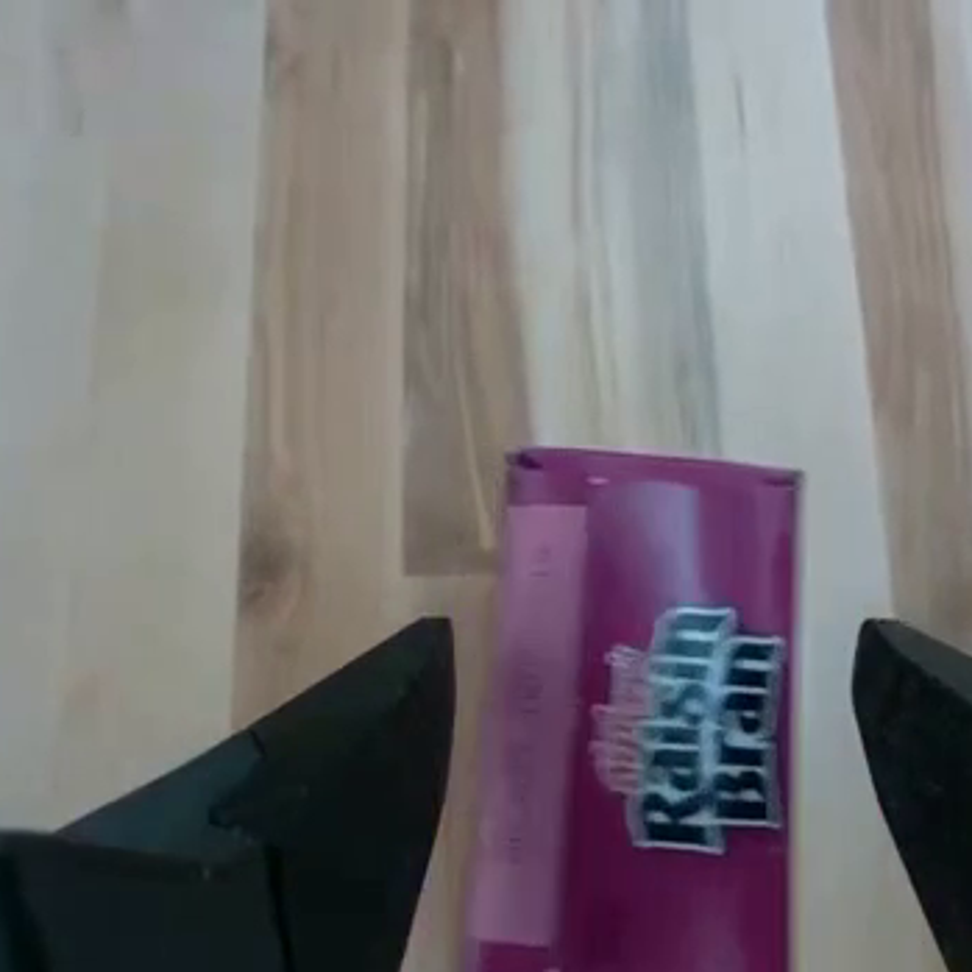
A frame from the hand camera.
Before grasping the magenta box located at (x=630, y=864), what lateral and vertical alignment move is needed?
Answer: Left: 4 millimeters, down: 23 millimeters
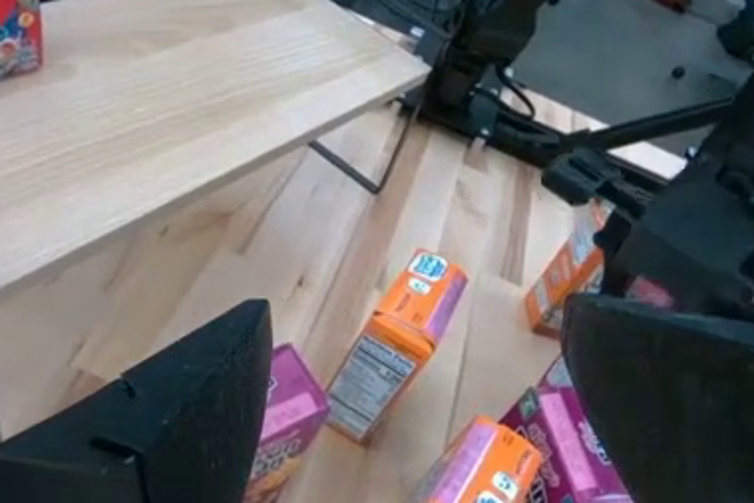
Before grasping the magenta box located at (x=295, y=394), what lateral and vertical alignment move is needed?
Answer: Left: 41 millimeters, down: 139 millimeters
